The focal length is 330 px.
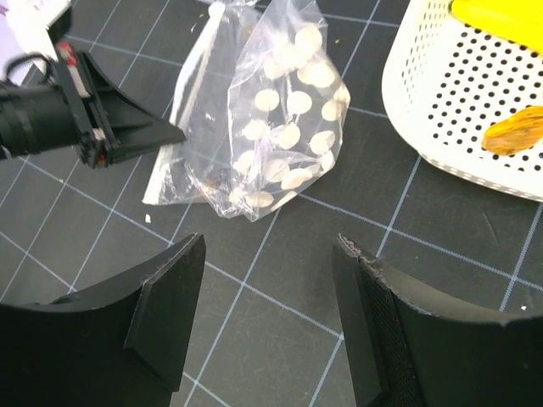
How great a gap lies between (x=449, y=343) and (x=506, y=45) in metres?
0.368

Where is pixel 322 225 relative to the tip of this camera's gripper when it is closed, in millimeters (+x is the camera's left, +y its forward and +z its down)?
(-52, 181, 4)

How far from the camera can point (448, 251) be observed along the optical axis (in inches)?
11.32

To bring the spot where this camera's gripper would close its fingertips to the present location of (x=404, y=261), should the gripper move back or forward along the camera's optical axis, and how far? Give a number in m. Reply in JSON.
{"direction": "forward", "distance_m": 0.148}

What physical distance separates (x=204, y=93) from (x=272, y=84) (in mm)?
105

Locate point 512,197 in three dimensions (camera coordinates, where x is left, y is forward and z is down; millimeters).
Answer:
(-206, 282, -4)

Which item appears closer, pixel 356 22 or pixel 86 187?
pixel 356 22

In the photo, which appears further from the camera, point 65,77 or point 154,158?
point 154,158

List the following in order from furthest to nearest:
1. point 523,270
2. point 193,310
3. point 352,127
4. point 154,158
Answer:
1. point 154,158
2. point 352,127
3. point 523,270
4. point 193,310

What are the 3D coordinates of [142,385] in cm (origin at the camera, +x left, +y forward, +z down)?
(3.2, 8.2, 4.5)

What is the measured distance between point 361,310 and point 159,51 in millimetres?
488

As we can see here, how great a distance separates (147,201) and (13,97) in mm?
163

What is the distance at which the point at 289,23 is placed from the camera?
37.4cm

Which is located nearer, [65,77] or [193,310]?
[193,310]

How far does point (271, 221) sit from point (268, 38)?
0.707 feet

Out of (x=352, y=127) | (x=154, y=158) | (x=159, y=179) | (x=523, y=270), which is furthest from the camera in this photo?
(x=154, y=158)

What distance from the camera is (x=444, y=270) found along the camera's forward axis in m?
0.285

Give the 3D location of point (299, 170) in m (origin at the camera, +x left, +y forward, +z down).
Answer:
(-0.028, 0.350, -0.035)

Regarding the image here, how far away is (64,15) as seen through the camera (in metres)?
0.312

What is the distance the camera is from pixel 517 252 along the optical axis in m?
0.271

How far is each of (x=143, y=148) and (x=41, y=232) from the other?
0.246 m

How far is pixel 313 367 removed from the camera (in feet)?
0.978

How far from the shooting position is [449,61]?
326mm

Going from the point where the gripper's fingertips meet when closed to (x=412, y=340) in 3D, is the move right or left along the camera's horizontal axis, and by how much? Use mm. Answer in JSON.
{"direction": "right", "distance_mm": 31}

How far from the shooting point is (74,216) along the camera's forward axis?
0.443 m

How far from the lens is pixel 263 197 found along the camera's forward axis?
35.5 centimetres

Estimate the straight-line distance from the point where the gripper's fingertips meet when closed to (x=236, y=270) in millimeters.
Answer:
208
